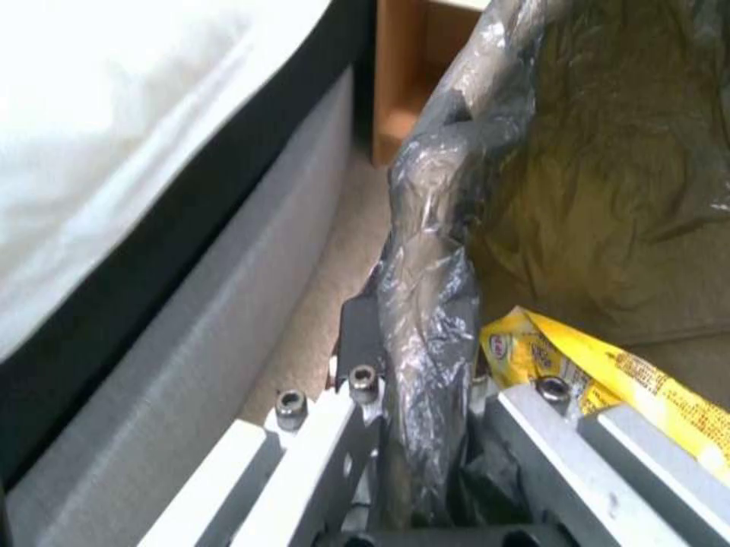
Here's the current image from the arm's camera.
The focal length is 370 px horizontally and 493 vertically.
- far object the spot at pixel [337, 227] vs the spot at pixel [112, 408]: The spot at pixel [337, 227]
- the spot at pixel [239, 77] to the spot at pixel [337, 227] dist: 44.1 cm
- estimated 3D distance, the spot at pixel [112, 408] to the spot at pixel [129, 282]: 9.6 cm
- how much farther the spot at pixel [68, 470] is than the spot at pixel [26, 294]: 8.9 cm
